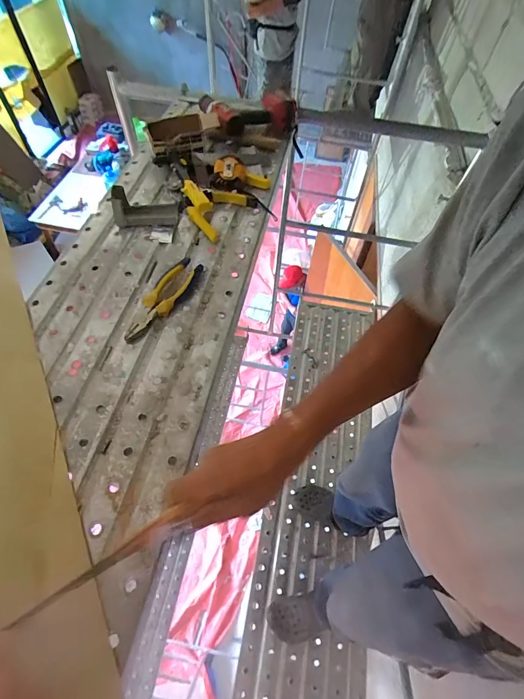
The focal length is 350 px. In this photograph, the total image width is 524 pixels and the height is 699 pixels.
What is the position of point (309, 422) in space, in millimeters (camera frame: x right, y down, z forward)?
(53, 81, 389)

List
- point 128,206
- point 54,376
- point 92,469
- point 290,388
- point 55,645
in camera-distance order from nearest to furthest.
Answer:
1. point 55,645
2. point 92,469
3. point 54,376
4. point 128,206
5. point 290,388

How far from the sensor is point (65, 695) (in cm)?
35.1

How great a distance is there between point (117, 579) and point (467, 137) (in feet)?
4.70

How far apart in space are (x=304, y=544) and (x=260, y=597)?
0.684ft

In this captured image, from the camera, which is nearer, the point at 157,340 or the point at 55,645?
the point at 55,645

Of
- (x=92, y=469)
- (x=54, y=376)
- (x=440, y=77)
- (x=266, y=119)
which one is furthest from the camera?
(x=440, y=77)

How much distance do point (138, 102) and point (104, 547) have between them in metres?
1.34

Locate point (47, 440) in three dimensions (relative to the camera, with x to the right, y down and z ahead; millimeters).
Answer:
(-306, 129, 496)

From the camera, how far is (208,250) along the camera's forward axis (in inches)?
28.51

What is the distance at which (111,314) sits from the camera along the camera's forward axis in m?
0.63

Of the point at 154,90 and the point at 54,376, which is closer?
the point at 54,376

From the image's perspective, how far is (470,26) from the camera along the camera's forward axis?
5.162ft

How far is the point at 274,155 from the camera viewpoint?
0.94 meters

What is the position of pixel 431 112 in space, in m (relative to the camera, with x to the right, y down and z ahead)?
(0.867, -1.214, 1.776)

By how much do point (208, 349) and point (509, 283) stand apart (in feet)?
1.50

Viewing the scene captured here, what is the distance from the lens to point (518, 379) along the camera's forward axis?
0.21m

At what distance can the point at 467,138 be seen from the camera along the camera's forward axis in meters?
1.10

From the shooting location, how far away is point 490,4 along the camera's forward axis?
143.5 cm

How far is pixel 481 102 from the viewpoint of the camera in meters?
1.38

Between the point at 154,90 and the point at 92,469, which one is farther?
the point at 154,90

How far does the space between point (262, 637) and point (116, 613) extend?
825mm

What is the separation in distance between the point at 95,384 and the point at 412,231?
63.95 inches
